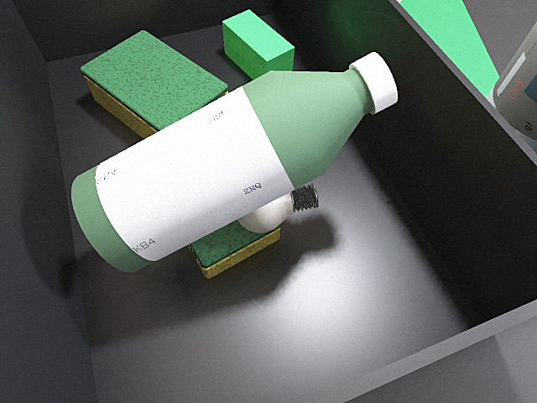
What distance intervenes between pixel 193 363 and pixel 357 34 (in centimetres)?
26.6

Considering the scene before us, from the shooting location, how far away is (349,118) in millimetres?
205

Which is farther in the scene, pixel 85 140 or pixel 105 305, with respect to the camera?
pixel 85 140

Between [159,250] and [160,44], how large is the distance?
0.717ft

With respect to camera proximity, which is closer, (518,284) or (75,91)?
(518,284)

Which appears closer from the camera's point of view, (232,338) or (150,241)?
(150,241)

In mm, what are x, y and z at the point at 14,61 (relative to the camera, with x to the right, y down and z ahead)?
(-186, -102, 290)

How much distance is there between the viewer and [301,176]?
0.21m

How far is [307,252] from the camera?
0.29 meters

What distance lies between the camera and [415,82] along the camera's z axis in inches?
10.22

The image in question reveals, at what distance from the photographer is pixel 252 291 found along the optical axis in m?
0.28

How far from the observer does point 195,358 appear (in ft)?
0.83

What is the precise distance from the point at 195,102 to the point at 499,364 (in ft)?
0.94

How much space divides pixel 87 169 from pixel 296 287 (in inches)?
7.72

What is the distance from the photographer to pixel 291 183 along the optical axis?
8.17 inches

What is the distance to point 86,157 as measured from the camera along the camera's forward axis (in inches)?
13.10

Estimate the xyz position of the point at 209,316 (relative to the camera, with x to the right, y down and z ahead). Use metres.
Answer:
(-0.040, 0.078, 0.267)
